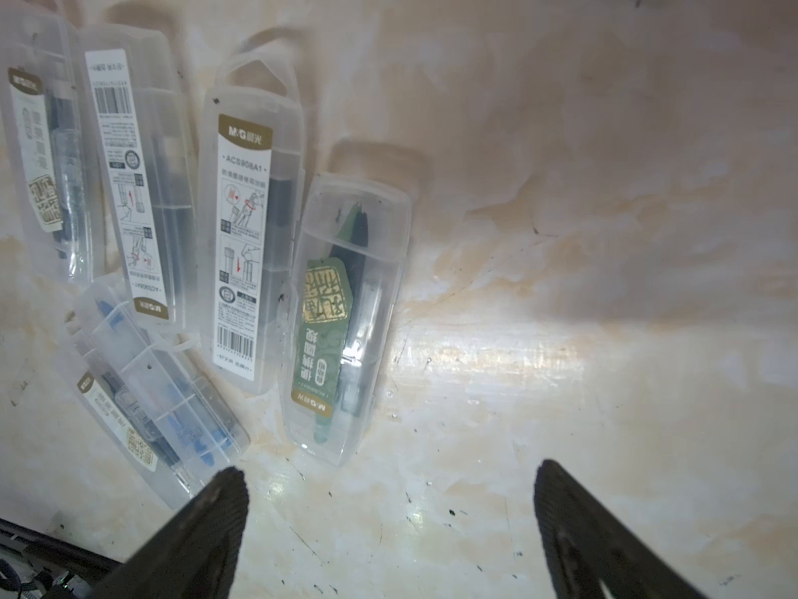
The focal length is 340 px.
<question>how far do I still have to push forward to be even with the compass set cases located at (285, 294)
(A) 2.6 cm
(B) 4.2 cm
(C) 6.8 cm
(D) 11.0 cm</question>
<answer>(C)</answer>
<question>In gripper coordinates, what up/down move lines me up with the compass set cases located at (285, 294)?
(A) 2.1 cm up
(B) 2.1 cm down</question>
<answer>(A)</answer>
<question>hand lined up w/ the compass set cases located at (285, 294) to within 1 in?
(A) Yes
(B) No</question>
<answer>(B)</answer>
